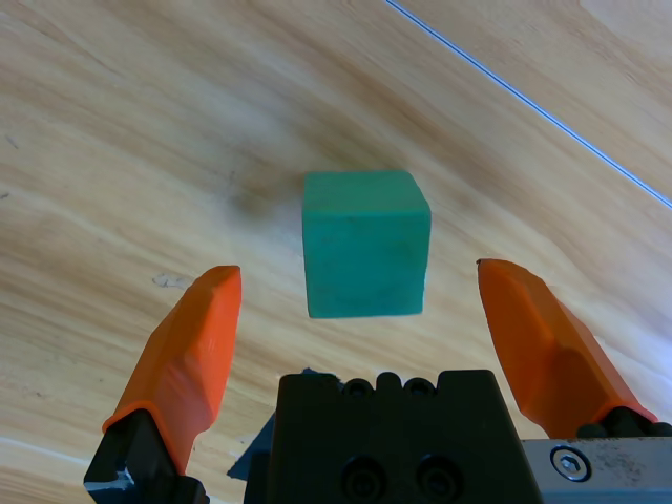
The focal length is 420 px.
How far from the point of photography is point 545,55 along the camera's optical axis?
0.467 ft

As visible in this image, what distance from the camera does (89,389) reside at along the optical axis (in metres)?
0.213

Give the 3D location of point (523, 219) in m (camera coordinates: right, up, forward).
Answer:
(0.079, 0.015, 0.173)

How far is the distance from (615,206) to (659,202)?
1.8cm

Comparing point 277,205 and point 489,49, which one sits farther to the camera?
point 277,205

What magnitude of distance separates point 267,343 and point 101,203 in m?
0.096

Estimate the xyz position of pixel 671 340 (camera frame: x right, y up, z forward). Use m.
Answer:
(0.172, -0.044, 0.209)

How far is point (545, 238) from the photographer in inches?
7.01

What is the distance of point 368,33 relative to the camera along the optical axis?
138 millimetres

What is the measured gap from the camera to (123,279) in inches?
7.15

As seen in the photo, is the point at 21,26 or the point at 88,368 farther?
the point at 88,368

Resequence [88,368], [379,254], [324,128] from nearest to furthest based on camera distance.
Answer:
[379,254], [324,128], [88,368]

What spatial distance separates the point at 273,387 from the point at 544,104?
179mm

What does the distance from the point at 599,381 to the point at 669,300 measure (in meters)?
0.153

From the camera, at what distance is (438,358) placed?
0.210 m

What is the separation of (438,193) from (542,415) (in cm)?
9.2

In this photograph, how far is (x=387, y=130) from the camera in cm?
15.4

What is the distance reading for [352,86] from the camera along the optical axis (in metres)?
0.146

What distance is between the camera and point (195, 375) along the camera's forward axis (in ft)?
0.319

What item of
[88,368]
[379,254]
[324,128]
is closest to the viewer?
[379,254]

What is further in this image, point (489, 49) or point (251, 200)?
point (251, 200)

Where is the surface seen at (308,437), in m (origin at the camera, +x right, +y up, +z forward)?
(-0.004, -0.030, 0.068)

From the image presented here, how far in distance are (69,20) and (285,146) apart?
3.13 inches
